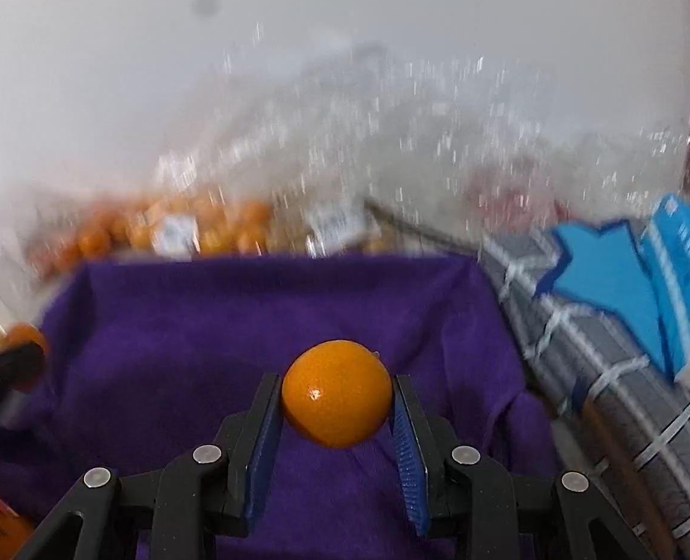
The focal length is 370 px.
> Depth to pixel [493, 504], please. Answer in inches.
2.3 in.
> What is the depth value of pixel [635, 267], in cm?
22.0 cm.
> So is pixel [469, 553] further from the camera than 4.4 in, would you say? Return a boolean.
False
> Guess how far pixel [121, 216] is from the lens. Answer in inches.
14.4 in.
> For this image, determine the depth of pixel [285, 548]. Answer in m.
0.130 m.
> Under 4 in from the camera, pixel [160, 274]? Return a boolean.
False
